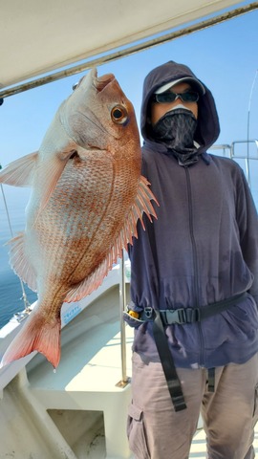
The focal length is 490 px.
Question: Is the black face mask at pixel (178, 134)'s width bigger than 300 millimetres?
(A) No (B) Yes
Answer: (A)

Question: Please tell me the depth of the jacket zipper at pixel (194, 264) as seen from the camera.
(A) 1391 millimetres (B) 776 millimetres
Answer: (A)

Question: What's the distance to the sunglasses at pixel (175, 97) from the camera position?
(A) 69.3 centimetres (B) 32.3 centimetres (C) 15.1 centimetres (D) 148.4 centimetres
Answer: (D)

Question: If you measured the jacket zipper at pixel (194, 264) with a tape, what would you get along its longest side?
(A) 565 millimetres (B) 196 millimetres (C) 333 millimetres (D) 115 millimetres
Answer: (A)

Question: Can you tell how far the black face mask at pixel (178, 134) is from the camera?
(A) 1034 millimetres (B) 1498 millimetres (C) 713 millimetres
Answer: (B)

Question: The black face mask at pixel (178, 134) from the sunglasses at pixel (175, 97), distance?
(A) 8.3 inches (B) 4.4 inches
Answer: (B)

